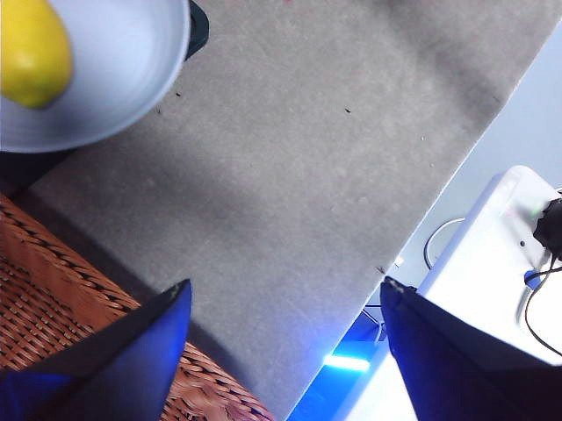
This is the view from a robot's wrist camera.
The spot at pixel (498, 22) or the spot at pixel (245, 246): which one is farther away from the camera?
spot at pixel (498, 22)
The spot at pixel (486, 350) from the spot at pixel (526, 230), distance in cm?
40.8
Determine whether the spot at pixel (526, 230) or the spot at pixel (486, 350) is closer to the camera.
spot at pixel (486, 350)
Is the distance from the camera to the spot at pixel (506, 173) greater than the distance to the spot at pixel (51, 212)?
yes
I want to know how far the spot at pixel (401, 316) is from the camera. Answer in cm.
10.0
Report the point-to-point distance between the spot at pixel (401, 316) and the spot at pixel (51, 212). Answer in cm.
30.9
